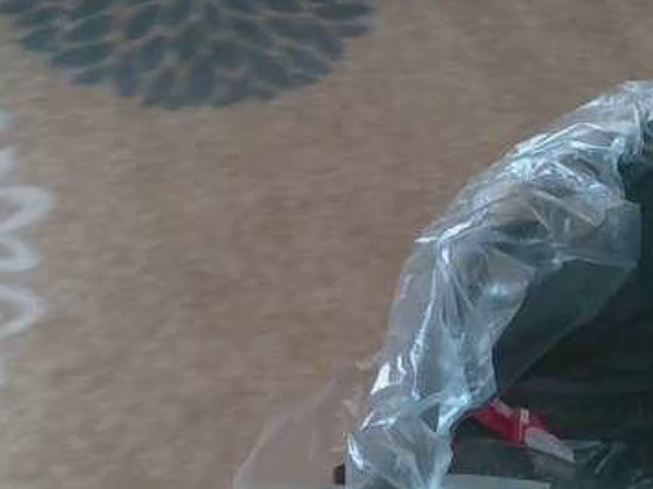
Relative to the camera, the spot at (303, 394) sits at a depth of 517 millimetres.
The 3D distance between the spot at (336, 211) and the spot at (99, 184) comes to 195 millimetres.
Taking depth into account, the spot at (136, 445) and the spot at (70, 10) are 433 millimetres apart.
